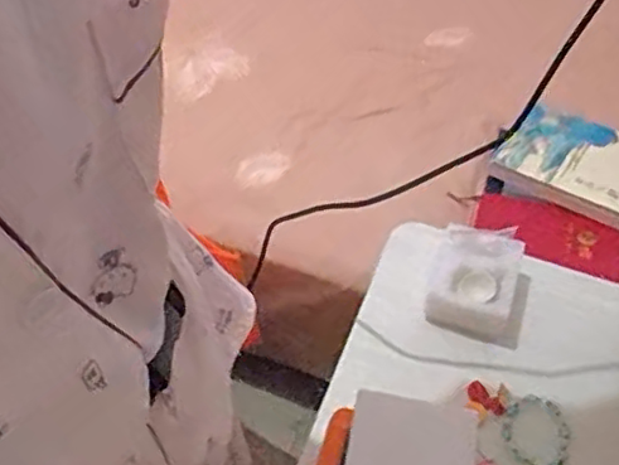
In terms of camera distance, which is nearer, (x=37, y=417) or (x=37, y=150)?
(x=37, y=150)

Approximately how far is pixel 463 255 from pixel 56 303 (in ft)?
1.693

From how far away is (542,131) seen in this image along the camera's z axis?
1.177m

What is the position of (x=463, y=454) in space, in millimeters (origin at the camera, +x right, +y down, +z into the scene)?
(109, 157, 526)

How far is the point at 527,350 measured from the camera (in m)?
0.725

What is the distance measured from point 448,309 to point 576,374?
13.6cm

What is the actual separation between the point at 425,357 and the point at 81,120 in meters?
0.529

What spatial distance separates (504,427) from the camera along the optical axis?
0.667 meters

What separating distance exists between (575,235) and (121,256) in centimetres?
90.1

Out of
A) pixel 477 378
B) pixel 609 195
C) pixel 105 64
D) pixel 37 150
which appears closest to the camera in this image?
pixel 37 150

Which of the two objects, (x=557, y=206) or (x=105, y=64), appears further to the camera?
(x=557, y=206)

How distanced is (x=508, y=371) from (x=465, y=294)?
8.3cm

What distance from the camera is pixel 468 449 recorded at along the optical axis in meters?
0.529

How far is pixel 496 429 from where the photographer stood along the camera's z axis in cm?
66.6

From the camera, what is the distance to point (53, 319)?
26.7cm

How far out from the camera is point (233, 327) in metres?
0.607

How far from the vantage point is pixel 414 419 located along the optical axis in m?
0.544

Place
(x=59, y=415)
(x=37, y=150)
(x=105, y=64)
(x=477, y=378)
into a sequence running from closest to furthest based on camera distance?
1. (x=37, y=150)
2. (x=105, y=64)
3. (x=59, y=415)
4. (x=477, y=378)

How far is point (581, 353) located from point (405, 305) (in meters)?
0.178

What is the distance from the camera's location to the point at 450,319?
723mm

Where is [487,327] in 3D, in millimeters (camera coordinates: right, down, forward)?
(172, 91, 718)

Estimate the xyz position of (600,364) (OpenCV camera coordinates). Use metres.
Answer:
(0.281, 0.128, 0.712)

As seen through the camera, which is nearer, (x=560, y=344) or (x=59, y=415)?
(x=59, y=415)
